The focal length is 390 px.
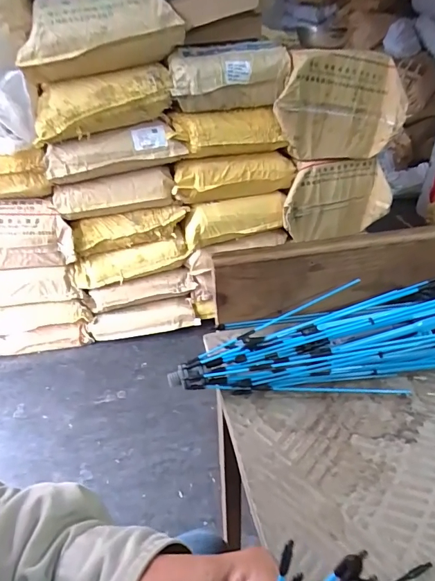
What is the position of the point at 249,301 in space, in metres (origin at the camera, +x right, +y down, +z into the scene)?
(0.037, 0.012, 0.450)

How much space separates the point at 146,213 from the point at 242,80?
1.684 feet

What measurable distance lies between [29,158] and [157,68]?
46.3cm

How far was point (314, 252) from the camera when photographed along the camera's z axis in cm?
42.0

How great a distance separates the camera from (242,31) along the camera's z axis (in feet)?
3.884

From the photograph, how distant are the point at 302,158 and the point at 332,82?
0.773 ft

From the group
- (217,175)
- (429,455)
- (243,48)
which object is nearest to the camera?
(429,455)

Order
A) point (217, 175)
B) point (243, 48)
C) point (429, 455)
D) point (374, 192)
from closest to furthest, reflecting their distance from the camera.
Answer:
point (429, 455) → point (243, 48) → point (217, 175) → point (374, 192)

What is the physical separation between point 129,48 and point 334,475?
1.176 metres

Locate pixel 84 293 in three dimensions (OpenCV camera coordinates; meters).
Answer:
(-0.481, 0.011, 1.399)

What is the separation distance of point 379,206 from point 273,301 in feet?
3.709

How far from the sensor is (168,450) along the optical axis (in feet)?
3.819

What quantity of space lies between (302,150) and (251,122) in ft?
0.635

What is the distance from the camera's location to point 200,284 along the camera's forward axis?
4.785ft

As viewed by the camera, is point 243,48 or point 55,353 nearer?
point 243,48

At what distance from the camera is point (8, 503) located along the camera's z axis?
253 mm

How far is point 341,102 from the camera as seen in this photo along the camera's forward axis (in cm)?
121.5

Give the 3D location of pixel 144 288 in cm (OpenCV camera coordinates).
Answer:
(-27.1, -0.9, 143.8)

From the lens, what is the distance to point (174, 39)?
1.157m

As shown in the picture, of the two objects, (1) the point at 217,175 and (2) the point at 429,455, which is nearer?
(2) the point at 429,455

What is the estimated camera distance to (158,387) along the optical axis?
1.323 m

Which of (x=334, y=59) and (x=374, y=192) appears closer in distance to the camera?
(x=334, y=59)

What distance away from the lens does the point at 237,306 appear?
1.487 ft
